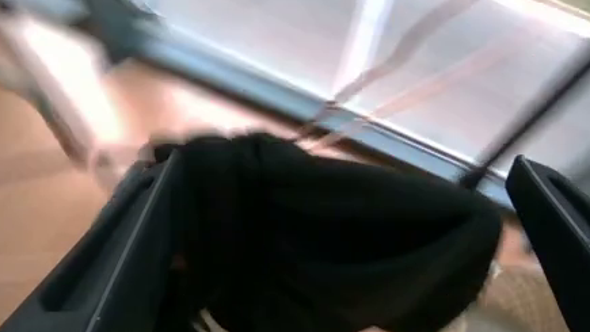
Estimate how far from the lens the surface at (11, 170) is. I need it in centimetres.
Its depth is about 135 centimetres.
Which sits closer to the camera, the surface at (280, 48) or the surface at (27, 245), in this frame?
Closer: the surface at (27, 245)
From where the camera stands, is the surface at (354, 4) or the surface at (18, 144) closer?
Pretty sure it's the surface at (354, 4).
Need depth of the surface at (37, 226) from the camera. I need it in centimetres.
That's 127 centimetres.
